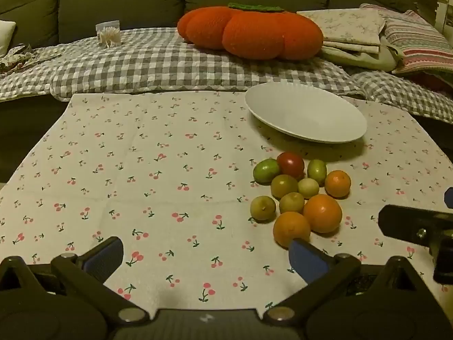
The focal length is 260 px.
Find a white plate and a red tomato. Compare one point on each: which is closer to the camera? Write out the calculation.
White plate: pixel (303, 111), depth: about 43.1 cm
Red tomato: pixel (291, 163), depth: about 29.6 cm
Compare the depths: 29.6 < 43.1
Closer: red tomato
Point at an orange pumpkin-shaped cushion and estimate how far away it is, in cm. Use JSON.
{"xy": [248, 34], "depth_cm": 44.2}
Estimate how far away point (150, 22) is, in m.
0.839
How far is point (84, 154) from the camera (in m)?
0.344
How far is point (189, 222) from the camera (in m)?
0.260
